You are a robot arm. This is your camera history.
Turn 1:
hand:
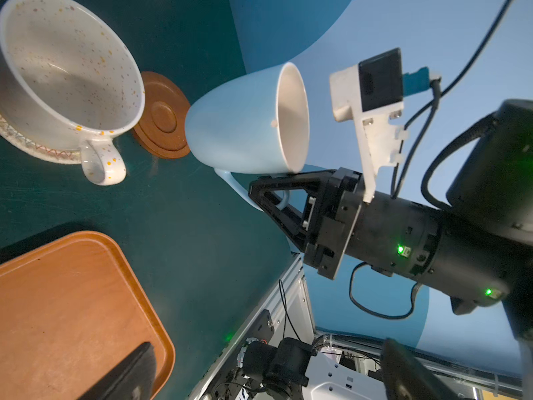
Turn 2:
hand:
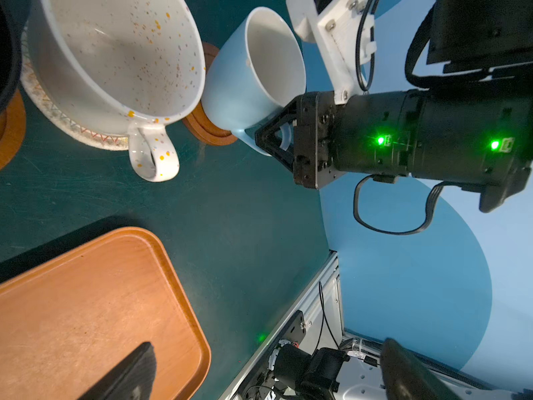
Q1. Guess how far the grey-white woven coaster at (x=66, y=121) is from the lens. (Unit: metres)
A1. 0.186m.

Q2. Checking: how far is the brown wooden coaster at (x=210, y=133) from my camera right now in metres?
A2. 0.289m.

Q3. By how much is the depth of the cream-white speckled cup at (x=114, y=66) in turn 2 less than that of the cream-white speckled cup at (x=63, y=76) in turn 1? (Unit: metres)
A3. 0.035m.

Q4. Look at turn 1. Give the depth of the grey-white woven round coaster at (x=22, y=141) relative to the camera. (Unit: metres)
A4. 0.213m.

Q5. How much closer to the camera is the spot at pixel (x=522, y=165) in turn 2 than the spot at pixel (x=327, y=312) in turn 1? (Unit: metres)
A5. 0.574m.

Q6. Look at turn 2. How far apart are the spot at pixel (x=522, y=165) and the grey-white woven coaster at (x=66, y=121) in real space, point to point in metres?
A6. 0.305m.

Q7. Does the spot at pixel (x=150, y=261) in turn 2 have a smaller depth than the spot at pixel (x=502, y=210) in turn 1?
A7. No.

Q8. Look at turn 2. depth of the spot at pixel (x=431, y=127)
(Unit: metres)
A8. 0.138m.

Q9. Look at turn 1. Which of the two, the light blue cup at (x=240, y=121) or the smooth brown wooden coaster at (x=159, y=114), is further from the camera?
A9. The smooth brown wooden coaster.

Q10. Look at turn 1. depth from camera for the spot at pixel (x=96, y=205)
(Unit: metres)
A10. 0.259m.

